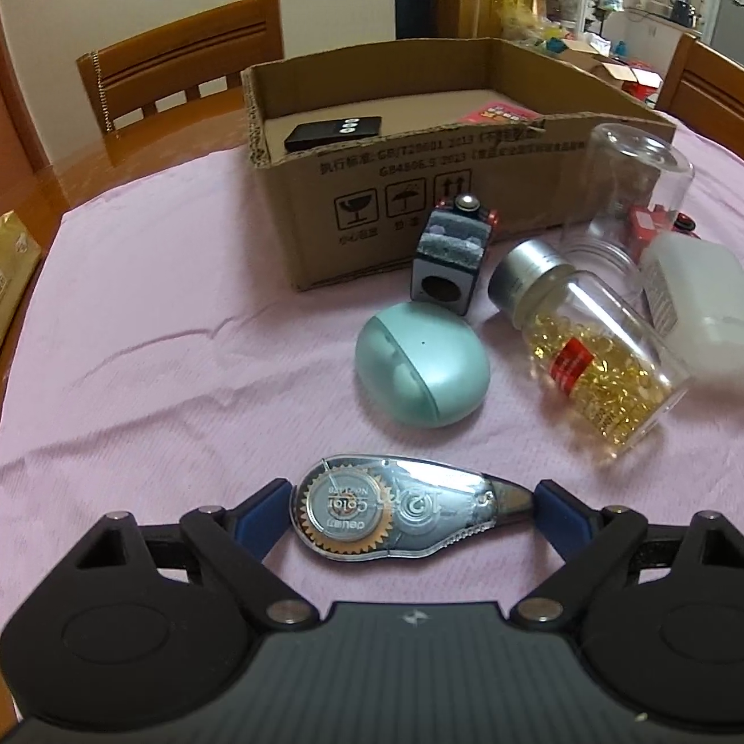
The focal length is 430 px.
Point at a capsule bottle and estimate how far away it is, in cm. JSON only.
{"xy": [586, 355], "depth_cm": 15.0}
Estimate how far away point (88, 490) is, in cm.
14.7
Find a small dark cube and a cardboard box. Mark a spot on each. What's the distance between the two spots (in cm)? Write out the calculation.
Small dark cube: pixel (448, 258), depth ≈ 16.0 cm
Cardboard box: pixel (420, 189), depth ≈ 18.3 cm
Gap across the image ≈ 4.3 cm
Depth gap = 18.3 - 16.0 = 2.3 cm
Straight-line distance = √(gap across the image² + depth gap²) = √(4.3² + 2.3²) = 4.9 cm
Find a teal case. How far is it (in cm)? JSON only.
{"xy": [420, 372], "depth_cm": 15.8}
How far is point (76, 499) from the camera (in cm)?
14.4
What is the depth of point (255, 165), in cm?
14.8
